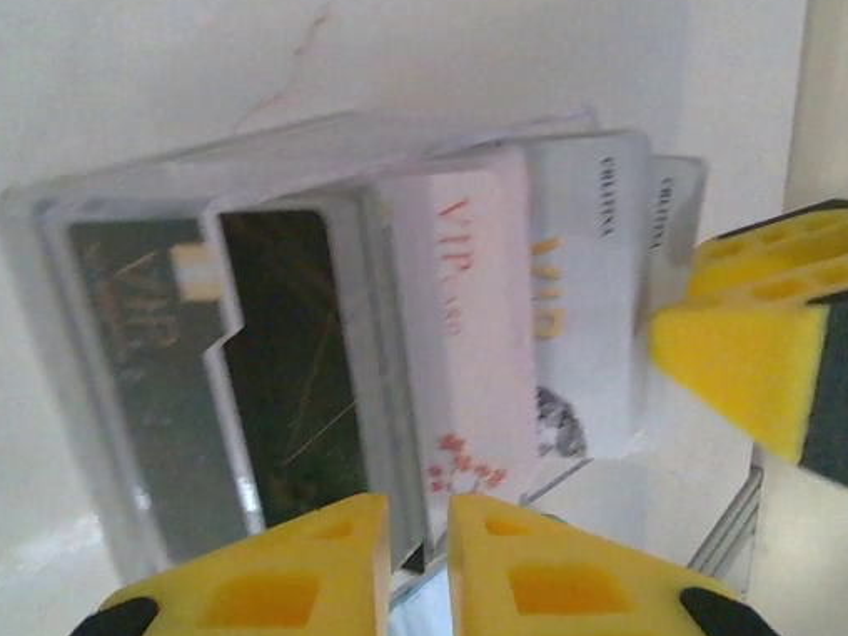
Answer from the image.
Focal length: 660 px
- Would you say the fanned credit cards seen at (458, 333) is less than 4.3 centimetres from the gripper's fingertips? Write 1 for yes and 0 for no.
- 0
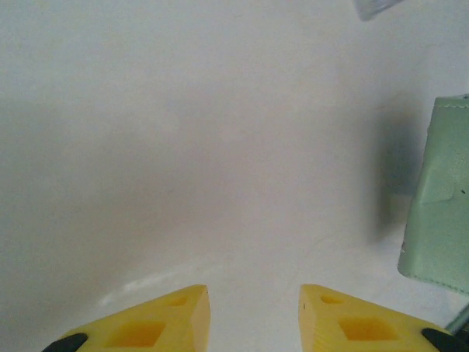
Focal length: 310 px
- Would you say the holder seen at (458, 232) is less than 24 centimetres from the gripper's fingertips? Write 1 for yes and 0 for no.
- 1
